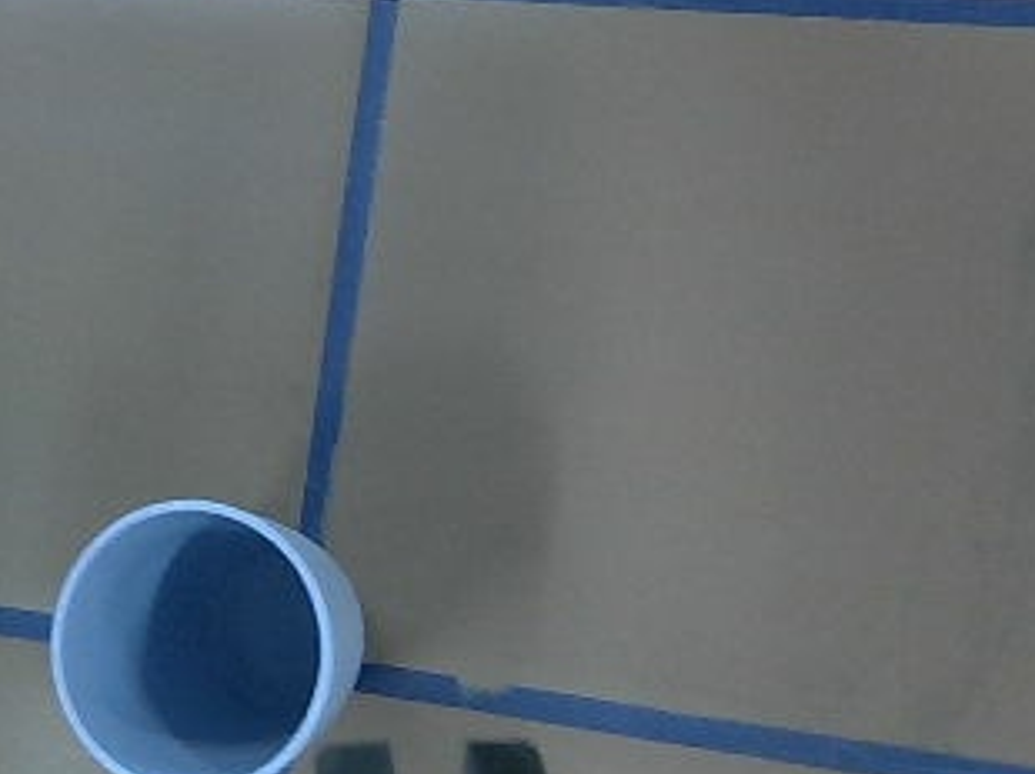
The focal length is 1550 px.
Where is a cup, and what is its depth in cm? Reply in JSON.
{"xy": [208, 635], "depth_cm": 51.6}
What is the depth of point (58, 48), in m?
0.572
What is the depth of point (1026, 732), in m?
0.460
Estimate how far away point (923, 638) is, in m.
0.471
